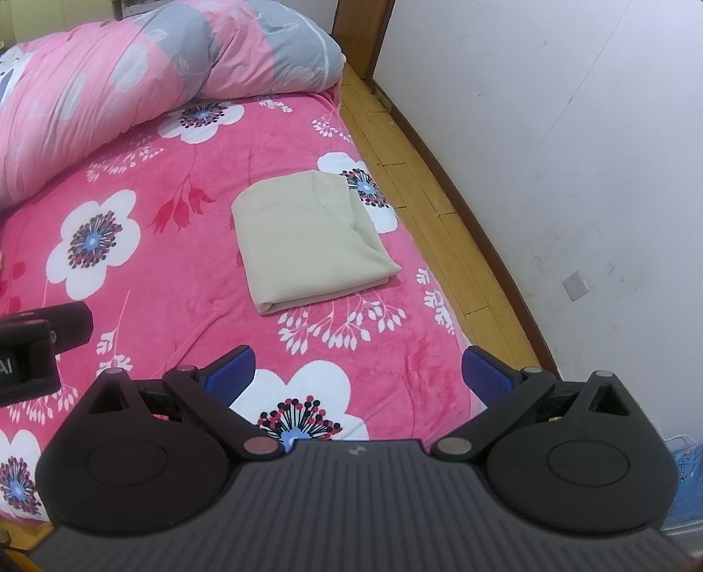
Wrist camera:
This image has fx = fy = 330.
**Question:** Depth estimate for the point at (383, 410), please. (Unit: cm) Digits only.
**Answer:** 42.7

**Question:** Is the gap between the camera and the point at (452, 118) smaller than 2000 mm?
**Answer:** yes

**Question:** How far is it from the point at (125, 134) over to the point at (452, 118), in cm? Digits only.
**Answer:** 96.2

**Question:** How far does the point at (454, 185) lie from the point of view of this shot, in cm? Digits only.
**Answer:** 107.6

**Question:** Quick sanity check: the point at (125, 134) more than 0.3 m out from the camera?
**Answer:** yes

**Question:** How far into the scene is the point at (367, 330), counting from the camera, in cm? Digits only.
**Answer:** 49.0

